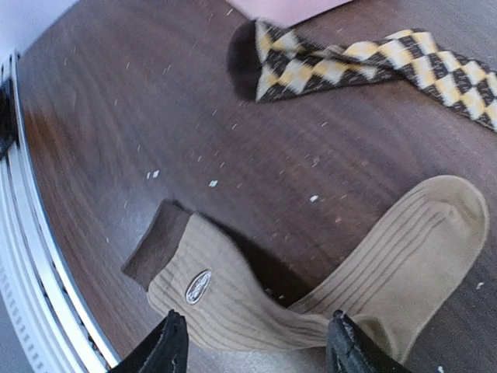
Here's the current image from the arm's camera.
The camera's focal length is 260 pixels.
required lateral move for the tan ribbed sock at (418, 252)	right
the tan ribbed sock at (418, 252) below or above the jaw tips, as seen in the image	above
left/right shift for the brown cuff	left: 2.9 inches
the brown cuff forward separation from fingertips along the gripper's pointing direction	3.6 inches
